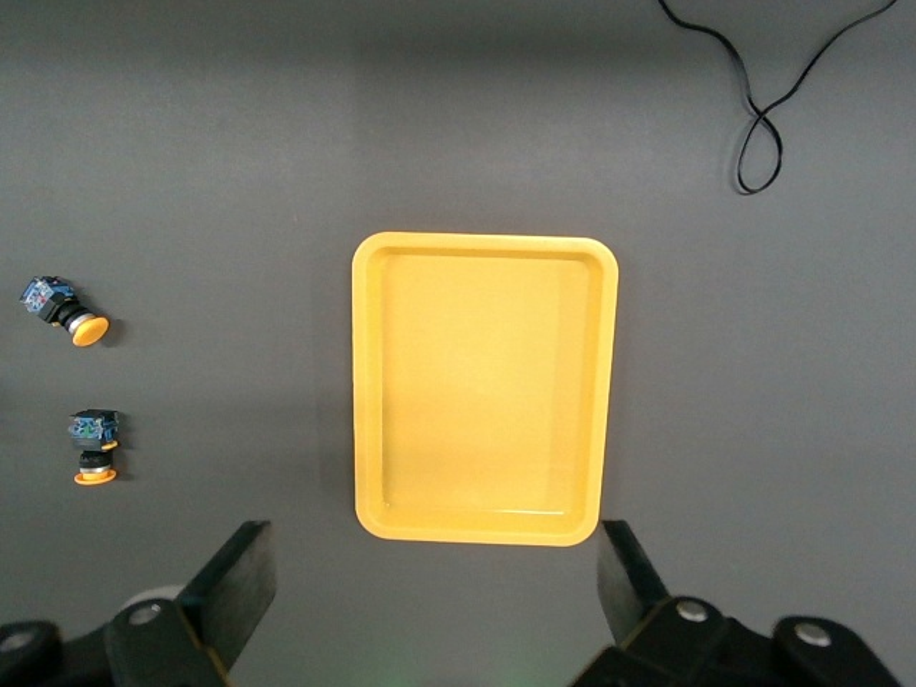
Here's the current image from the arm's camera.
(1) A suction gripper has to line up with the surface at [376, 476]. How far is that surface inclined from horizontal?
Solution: Roughly 56°
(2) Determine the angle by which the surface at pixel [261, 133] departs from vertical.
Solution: Roughly 90°
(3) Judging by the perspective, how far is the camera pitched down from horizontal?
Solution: Roughly 79°
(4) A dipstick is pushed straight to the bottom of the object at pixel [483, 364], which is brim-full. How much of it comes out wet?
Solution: Roughly 1.1 inches
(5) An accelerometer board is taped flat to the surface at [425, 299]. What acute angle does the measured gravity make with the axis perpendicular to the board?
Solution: Roughly 0°
